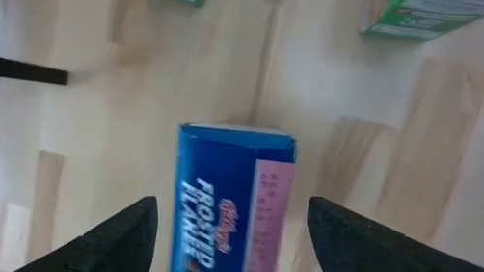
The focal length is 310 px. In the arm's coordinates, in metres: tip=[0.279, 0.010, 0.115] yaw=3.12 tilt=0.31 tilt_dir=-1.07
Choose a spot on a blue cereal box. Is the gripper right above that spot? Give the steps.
Blue cereal box: pixel (235, 160)
Going straight down, the gripper lands at: (234, 209)
Gap right in the image ≈ 0.001 m
Gap up in the image ≈ 0.018 m
Image right, in the arm's axes = (cos(yaw), sin(yaw)) = (cos(3.12), sin(3.12)) = (-1.000, 0.022)
Image up, in the arm's axes = (-sin(yaw), cos(yaw)) = (-0.022, -1.000)
Move = gap right × image right + gap up × image up = 0.001 × (-1.000, 0.022) + 0.018 × (-0.022, -1.000) = (-0.001, -0.018) m
New position = tip + move = (0.279, 0.010) + (-0.001, -0.018) = (0.278, -0.008) m
Distance to move = √((-0.001)² + (-0.018)²) = 0.018 m
Lined up (within 0.02 m)? 0.018 < 0.02, so yes
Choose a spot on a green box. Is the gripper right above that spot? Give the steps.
Green box: pixel (419, 8)
Going straight down, the gripper lands at: (234, 209)
Gap right in the image ≈ 0.085 m
Gap up in the image ≈ 0.087 m
Image right, in the arm's axes = (cos(yaw), sin(yaw)) = (cos(3.12), sin(3.12)) = (-1.000, 0.022)
Image up, in the arm's axes = (-sin(yaw), cos(yaw)) = (-0.022, -1.000)
Move = gap right × image right + gap up × image up = 0.085 × (-1.000, 0.022) + 0.087 × (-0.022, -1.000) = (-0.087, -0.085) m
New position = tip + move = (0.279, 0.010) + (-0.087, -0.085) = (0.192, -0.075) m
Distance to move = √((-0.087)² + (-0.085)²) = 0.122 m
Lined up (within 0.02 m)? 0.122 ≥ 0.02, so no
